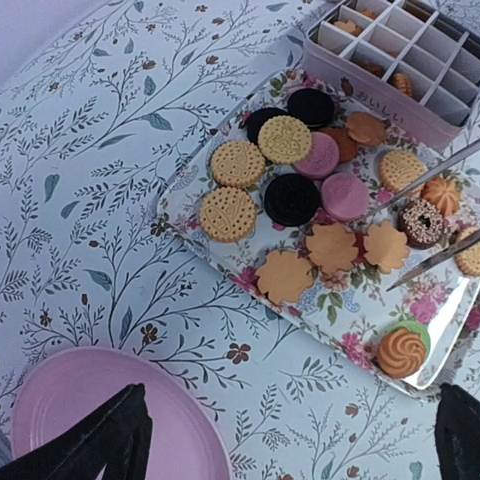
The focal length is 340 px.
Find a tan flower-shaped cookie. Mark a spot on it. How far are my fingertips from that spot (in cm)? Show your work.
Where the fingertips would meet: at (292, 408), depth: about 9.4 cm
Tan flower-shaped cookie: at (332, 250), depth: about 27.2 cm
Forward = object depth - fingertip depth = 27.2 - 9.4 = 17.8 cm
Right of the fingertips: about 3.3 cm
Down from the fingertips: about -4.0 cm
Straight-line distance = sqrt(forward^2 + right^2 + down^2) = sqrt(17.8^2 + 3.3^2 + (-4.0)^2) = 18.5 cm
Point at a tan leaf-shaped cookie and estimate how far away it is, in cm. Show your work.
Location: (284, 275)
Opposite edges: (267, 296), (300, 258)
Apparent size = sqrt((300 - 267)^2 + (296 - 258)^2) = 50 px
True size: about 4.0 cm
Distance = focal length * true size / apparent size = 340 * 4.0 / 50 = 27.2 cm
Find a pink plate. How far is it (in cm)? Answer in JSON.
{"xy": [77, 379], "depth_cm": 22.5}
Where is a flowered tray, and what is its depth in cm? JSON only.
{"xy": [348, 310], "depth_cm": 27.4}
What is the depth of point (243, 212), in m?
0.277
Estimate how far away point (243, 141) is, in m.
0.298
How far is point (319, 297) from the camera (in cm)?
27.4
